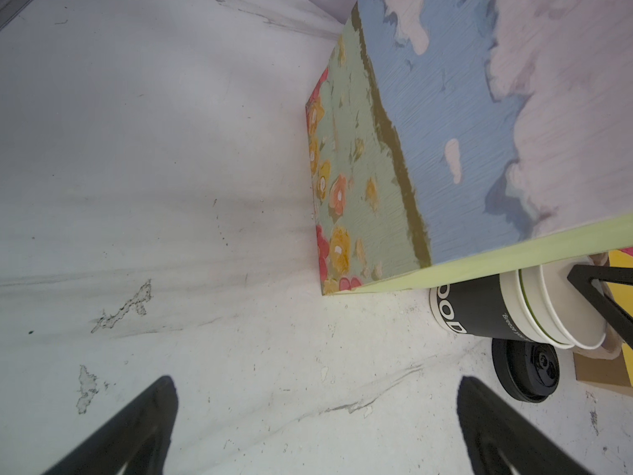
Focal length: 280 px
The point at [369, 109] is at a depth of 0.205 m.
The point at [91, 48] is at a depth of 0.257 m.
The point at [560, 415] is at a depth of 0.361 m.
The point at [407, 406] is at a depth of 0.282 m.
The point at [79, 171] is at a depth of 0.229 m.
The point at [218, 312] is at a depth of 0.240 m.
